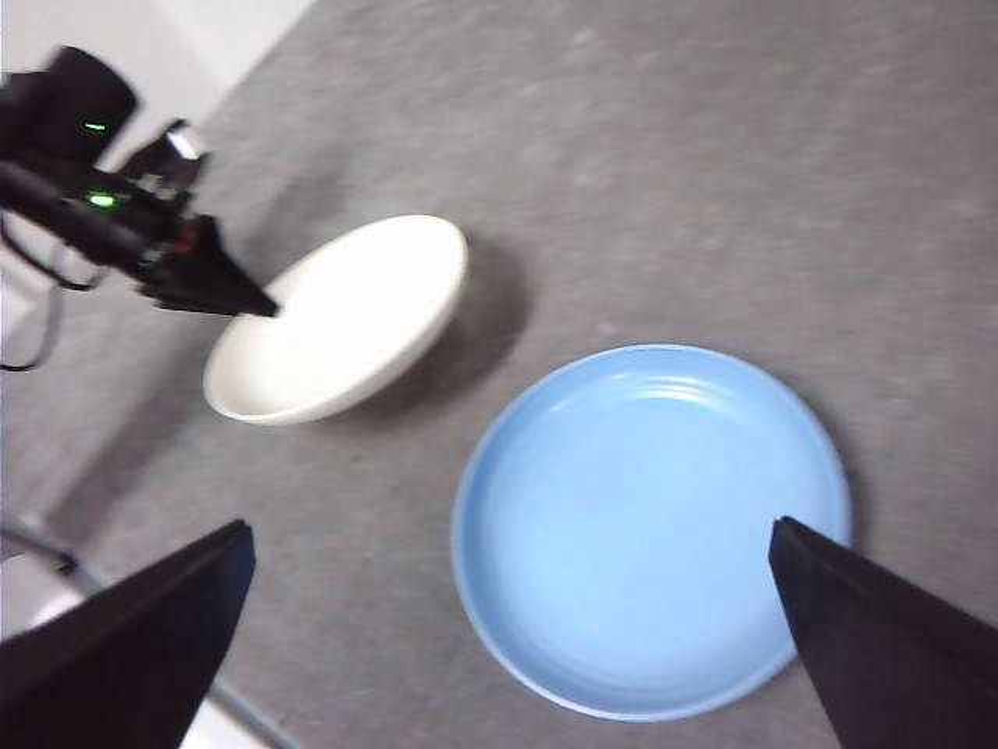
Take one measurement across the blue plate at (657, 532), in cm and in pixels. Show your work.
Physical size ≈ 19.9 cm
Edge pixels: (560, 704), (732, 355)
Size in pixels = sqrt((732 - 560)^2 + (704 - 355)^2) = 389 px
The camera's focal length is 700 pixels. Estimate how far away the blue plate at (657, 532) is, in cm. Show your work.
Depth = focal length * physical size / size in pixels = 700 * 19.9 / 389 = 35.8 cm
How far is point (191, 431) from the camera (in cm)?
54.3
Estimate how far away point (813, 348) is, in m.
0.400
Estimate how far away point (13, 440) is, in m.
0.616
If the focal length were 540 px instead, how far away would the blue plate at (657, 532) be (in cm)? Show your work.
Depth = focal length * physical size / size in pixels = 540 * 19.9 / 389 = 27.6 cm
